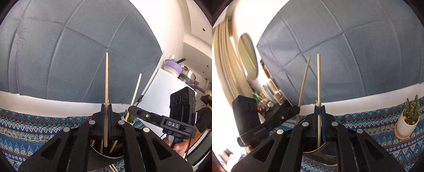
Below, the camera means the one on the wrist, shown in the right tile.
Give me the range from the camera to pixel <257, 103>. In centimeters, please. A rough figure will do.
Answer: 85 cm
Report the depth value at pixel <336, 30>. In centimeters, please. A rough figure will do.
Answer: 24 cm
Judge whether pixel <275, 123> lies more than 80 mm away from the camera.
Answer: Yes
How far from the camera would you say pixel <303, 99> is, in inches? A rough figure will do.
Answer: 22 in
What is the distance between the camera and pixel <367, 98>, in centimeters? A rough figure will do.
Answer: 34 cm
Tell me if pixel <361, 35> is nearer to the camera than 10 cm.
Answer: No
